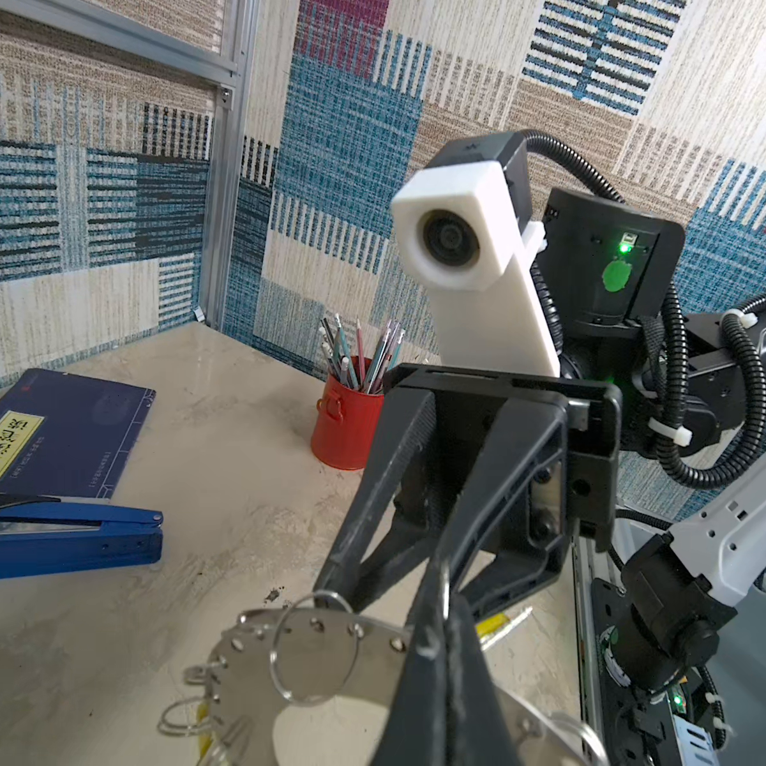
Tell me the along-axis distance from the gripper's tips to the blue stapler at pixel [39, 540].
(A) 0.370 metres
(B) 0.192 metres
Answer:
(B) 0.192 metres
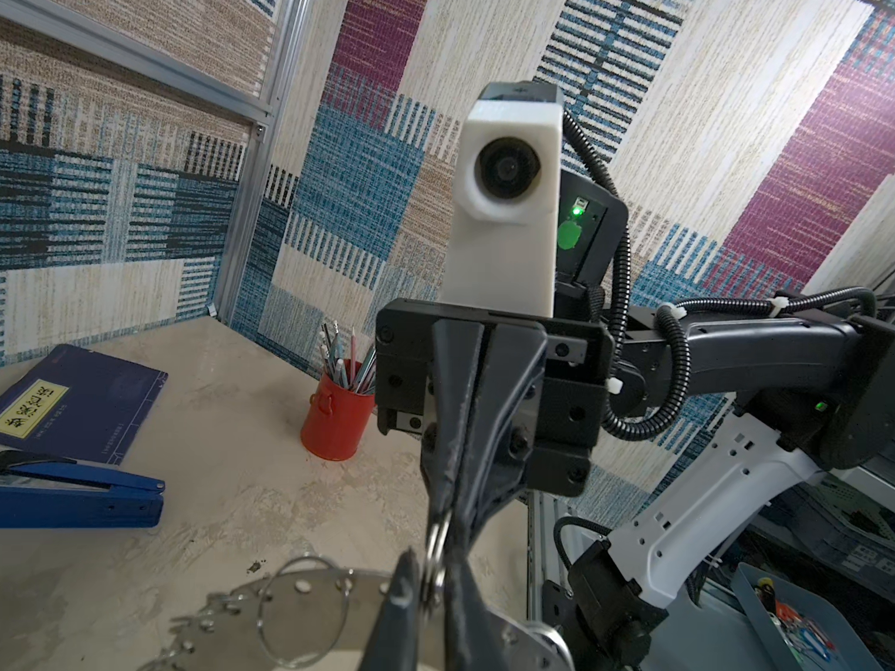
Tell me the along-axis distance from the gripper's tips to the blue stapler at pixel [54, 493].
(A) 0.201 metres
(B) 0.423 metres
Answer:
(A) 0.201 metres
